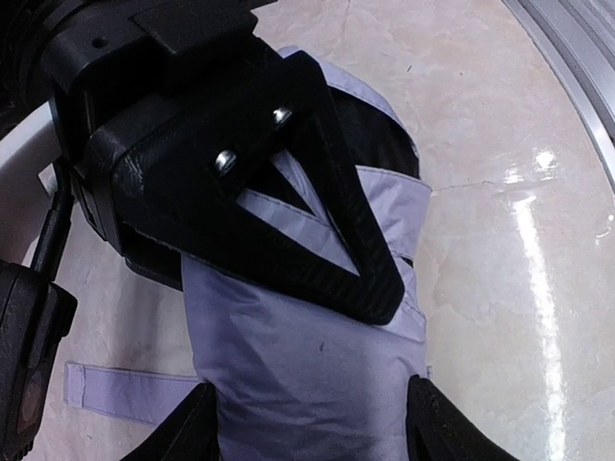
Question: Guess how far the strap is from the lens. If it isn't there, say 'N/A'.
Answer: approximately 6.4 inches

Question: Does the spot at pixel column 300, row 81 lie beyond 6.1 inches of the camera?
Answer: no

